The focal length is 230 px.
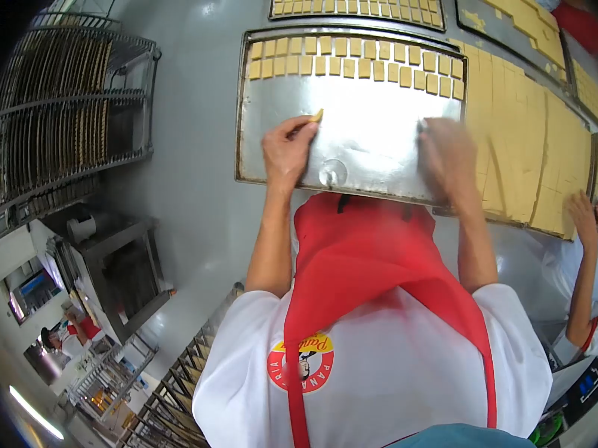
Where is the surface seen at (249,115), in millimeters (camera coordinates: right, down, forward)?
(-103, -220, 422)

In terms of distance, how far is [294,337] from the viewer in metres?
0.213

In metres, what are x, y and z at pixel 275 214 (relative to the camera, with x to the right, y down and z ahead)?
(-0.037, -0.015, 0.368)

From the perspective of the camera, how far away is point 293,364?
0.609 ft

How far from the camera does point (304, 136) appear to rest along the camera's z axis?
0.358m

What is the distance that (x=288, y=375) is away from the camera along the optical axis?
0.176 m

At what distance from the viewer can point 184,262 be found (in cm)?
223.9

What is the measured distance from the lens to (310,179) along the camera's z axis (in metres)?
0.451

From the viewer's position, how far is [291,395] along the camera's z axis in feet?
0.517

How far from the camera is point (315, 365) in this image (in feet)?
0.586

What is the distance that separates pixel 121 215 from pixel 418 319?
8.174 ft

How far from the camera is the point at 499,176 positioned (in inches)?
14.24

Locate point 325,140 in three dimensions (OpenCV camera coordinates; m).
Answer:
(0.050, -0.162, 0.424)
